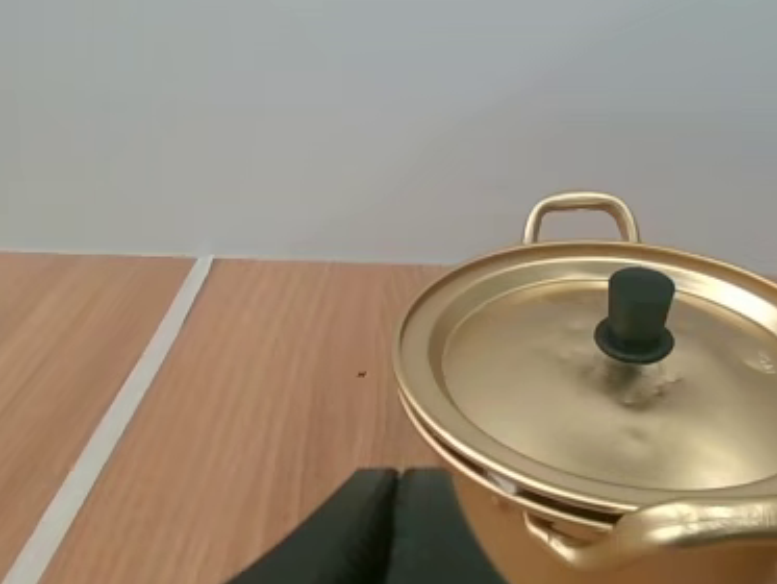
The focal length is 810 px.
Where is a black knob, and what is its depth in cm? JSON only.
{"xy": [634, 336], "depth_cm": 27.9}
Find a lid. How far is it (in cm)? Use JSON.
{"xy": [625, 376], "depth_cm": 27.1}
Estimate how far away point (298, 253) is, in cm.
49.2
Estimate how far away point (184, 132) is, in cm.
45.2
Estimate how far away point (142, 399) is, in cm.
37.0
